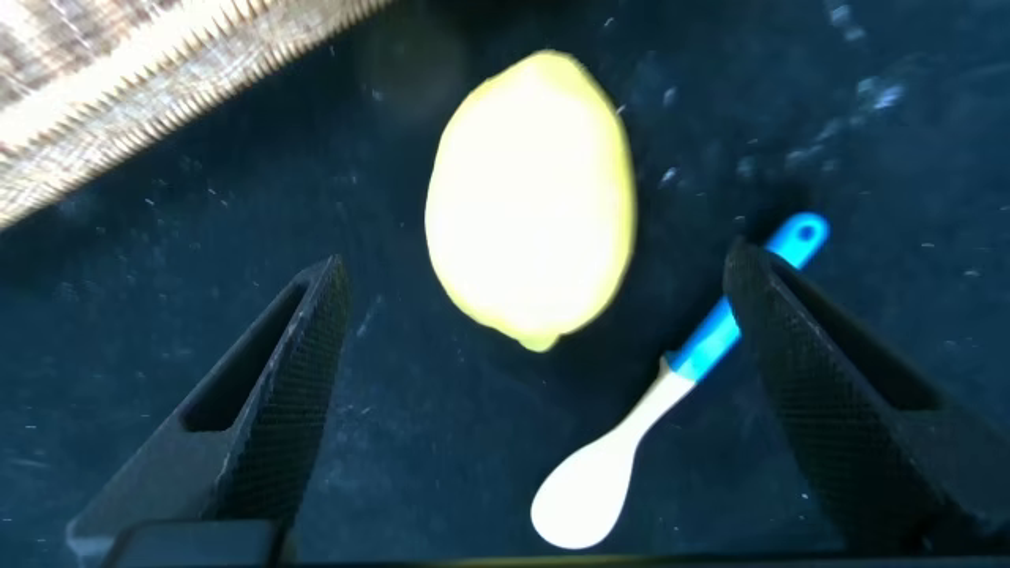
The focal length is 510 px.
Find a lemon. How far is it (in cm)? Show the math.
Location: (531, 190)
Opposite edges: (464, 99), (601, 309)
Apparent span = sqrt((601 - 464)^2 + (309 - 99)^2) = 251 px
Actual span: about 7.2 cm
Depth = focal length * actual span / apparent span = 510 * 7.2 / 251 = 14.6 cm
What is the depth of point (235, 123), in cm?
18.0
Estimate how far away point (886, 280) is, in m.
0.202
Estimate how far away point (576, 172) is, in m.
0.137
